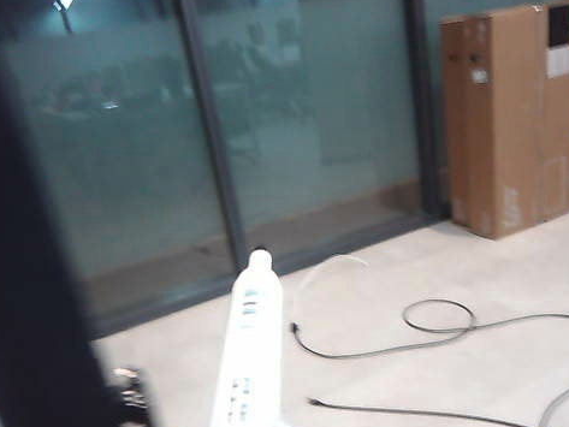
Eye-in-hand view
Operator: Is the pen at x=243, y=399 more than 0.3 m from where the picture was taken? Yes or no?
Robot: no
Operator: How far away does the point at x=325, y=160 sit from the point where this was shot? Answer in a sentence.
Robot: Seen from the camera, the point at x=325, y=160 lies at a depth of 2.52 m.
Operator: Find the distance between the point at x=292, y=378 and the camera. Answer in a sentence.
Robot: Along the camera's viewing axis, the point at x=292, y=378 is 1.75 m out.
Operator: Say the depth of the point at x=443, y=23. Answer in a sentence.
Robot: In camera coordinates, the point at x=443, y=23 has a depth of 2.48 m.
